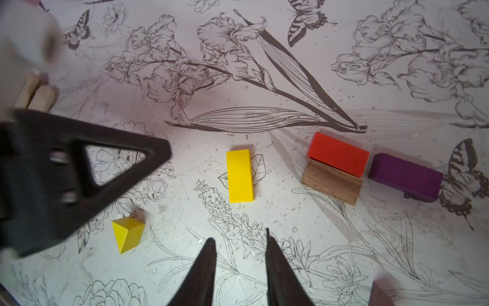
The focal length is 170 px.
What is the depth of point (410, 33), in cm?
21.9
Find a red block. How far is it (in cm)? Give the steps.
Location: (330, 151)
Edges: (333, 167), (343, 142)
Size in pixels = √((343 − 333)² + (167 − 142)²) = 27 px
Real size ≈ 3.0 cm
Depth = focal length × real size ÷ size in pixels = 170 × 3.0 ÷ 27 = 18.9 cm
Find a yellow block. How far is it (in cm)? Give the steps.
Location: (238, 158)
Edges: (227, 177), (251, 175)
Size in pixels = √((251 − 227)² + (177 − 175)²) = 24 px
Real size ≈ 3.1 cm
Depth = focal length × real size ÷ size in pixels = 170 × 3.1 ÷ 24 = 22.0 cm
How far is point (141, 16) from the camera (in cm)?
30.3
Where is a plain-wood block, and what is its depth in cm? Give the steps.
Location: (323, 177)
Edges: (327, 195), (337, 169)
Size in pixels = √((337 − 327)² + (195 − 169)²) = 28 px
Real size ≈ 3.0 cm
Depth = focal length × real size ÷ size in pixels = 170 × 3.0 ÷ 28 = 18.2 cm
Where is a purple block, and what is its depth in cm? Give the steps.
Location: (416, 180)
Edges: (401, 190), (411, 162)
Size in pixels = √((411 − 401)² + (190 − 162)²) = 30 px
Real size ≈ 3.0 cm
Depth = focal length × real size ÷ size in pixels = 170 × 3.0 ÷ 30 = 17.0 cm
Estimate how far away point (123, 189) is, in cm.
11.5
